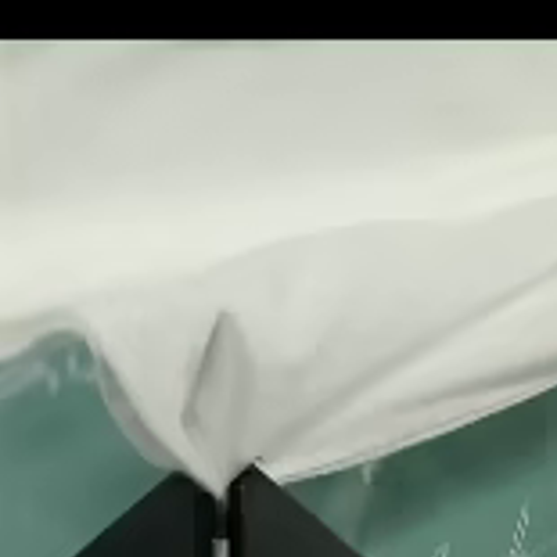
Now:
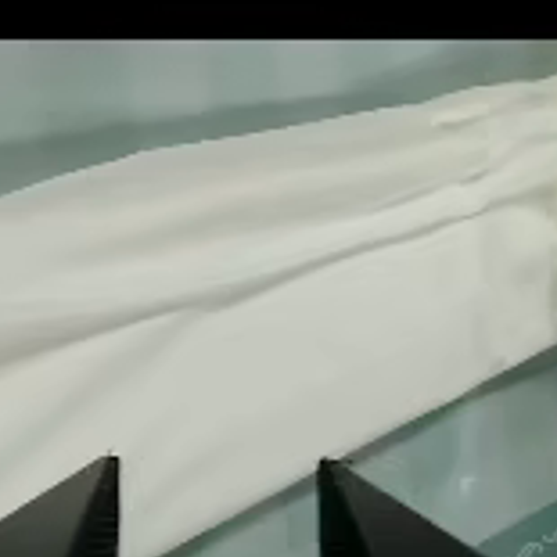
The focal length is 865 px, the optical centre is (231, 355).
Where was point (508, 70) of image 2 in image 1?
out of view
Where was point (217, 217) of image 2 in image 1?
out of view
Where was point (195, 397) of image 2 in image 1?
out of view
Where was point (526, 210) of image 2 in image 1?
out of view
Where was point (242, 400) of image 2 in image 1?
out of view
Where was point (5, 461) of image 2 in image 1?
out of view
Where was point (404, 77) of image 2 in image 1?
out of view
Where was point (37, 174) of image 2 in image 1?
out of view
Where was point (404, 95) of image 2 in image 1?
out of view
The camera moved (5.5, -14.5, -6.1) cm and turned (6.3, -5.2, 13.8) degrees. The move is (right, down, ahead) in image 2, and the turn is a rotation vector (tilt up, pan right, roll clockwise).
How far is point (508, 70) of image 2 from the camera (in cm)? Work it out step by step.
In image 1: out of view, so can't triangulate
Depth ≈ 48.0 cm
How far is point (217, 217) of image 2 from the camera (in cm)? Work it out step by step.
In image 1: out of view, so can't triangulate
Depth ≈ 36.1 cm
